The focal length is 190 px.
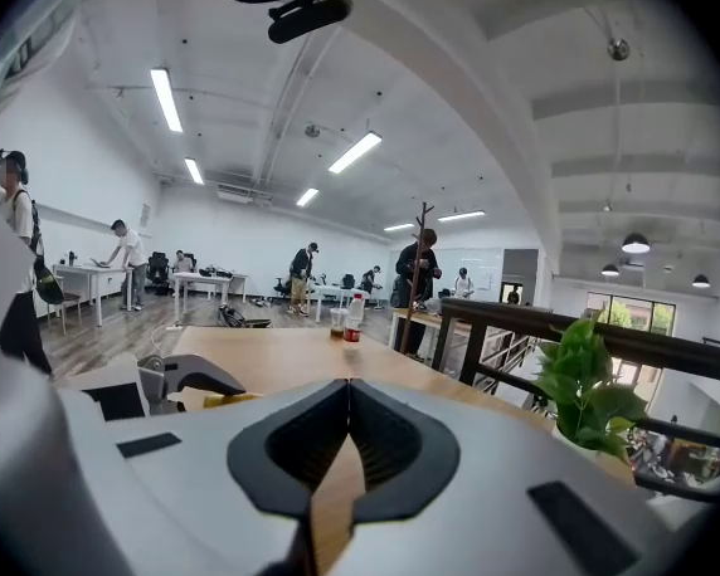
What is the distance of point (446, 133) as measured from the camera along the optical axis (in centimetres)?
264.9

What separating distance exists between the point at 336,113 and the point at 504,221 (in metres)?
4.910

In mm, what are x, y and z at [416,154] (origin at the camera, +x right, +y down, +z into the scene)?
(1170, -2721, 3360)

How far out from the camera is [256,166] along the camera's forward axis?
3.771m

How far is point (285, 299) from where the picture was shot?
597.9 cm

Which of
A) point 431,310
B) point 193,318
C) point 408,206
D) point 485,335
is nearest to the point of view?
point 485,335

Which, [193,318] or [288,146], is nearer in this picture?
[193,318]

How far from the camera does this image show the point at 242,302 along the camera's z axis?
4.599 meters

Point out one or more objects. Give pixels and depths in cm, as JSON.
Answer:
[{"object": "bottle", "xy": [355, 321], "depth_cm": 73.5}]

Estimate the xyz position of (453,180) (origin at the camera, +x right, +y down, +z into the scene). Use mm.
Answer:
(2327, -2629, 4098)

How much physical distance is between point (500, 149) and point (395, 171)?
3.478m

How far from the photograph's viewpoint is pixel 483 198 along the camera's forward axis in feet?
14.951

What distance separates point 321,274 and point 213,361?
6.244m

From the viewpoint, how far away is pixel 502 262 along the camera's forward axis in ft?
14.692

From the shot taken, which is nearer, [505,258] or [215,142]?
[215,142]

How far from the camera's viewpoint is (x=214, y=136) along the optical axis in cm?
252.0

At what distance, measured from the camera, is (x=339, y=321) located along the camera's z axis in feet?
2.940

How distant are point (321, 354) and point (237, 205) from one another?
6155 millimetres
